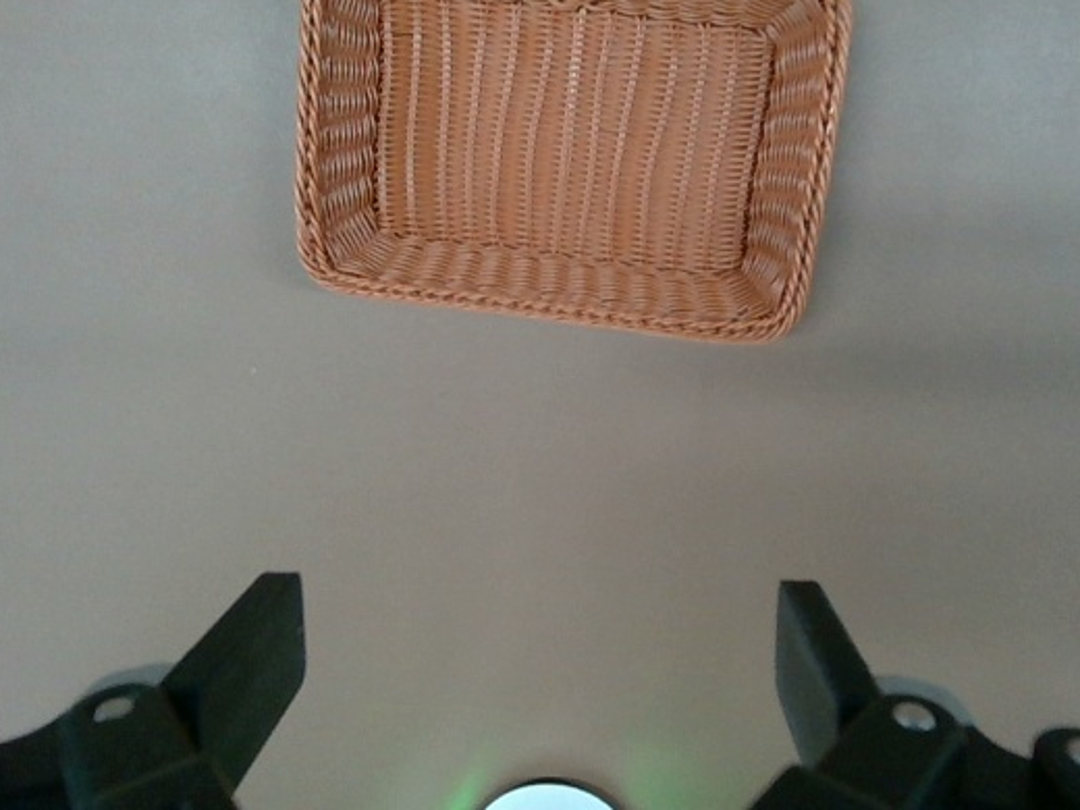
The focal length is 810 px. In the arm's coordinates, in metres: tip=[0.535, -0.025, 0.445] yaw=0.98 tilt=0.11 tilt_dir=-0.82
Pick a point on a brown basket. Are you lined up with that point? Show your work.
Brown basket: at (325, 102)
Going straight down, the gripper lands at: (591, 297)
Error right in the picture ≈ -0.172 m
Error up in the picture ≈ 0.134 m
Picture right, in the arm's axes = (cos(yaw), sin(yaw)) = (cos(0.98), sin(0.98)) = (0.557, 0.830)
Picture up, in the arm's axes = (-sin(yaw), cos(yaw)) = (-0.830, 0.557)
Move = error right * picture right + error up * picture up = -0.172 * (0.557, 0.830) + 0.134 * (-0.830, 0.557) = (-0.207, -0.068) m
Target = tip + move = (0.535, -0.025) + (-0.207, -0.068) = (0.328, -0.093) m
Length of the move = sqrt((-0.207)^2 + (-0.068)^2) = 0.218 m
Lined up (within 0.02 m)? 0.218 >= 0.02, so no
